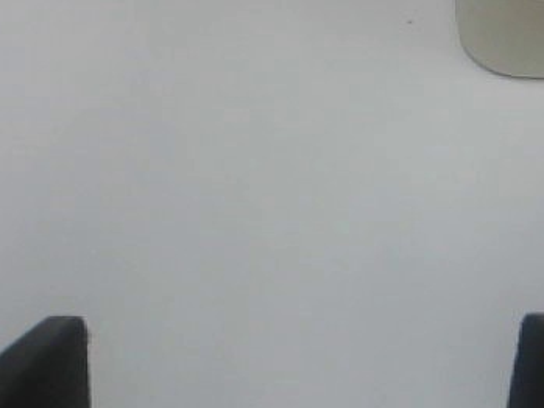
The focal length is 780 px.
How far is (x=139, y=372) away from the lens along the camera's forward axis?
0.334 m

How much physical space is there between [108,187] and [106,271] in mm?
45

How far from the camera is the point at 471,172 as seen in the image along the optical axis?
15.18 inches

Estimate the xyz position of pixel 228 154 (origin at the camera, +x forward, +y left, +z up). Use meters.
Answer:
(0.388, 0.022, 0.025)

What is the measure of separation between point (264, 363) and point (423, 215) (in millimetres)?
105

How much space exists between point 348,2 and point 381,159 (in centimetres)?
10.8

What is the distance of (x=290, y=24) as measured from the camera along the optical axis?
0.433 m

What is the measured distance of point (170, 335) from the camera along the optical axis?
34.2 centimetres

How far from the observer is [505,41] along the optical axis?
15.71 inches

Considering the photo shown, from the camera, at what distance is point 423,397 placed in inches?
12.95

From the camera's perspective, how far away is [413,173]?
38.5 cm

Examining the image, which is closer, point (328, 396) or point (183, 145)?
point (328, 396)

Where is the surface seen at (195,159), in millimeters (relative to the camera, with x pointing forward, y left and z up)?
(387, 38, 22)

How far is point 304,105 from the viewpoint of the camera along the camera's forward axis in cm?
40.5

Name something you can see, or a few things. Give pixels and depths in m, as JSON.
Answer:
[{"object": "white table", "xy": [192, 134], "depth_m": 0.394}]

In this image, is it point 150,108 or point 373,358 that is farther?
point 150,108

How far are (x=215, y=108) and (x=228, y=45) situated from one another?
0.043m

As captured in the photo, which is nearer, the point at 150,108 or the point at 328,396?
the point at 328,396
